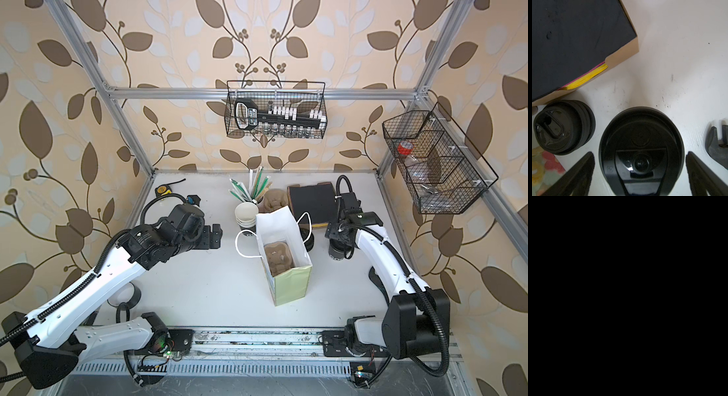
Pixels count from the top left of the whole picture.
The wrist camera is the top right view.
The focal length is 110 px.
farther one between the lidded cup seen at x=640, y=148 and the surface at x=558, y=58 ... surface at x=558, y=58
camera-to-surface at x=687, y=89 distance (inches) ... 8.4
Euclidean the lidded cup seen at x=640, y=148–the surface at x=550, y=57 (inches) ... 7.5
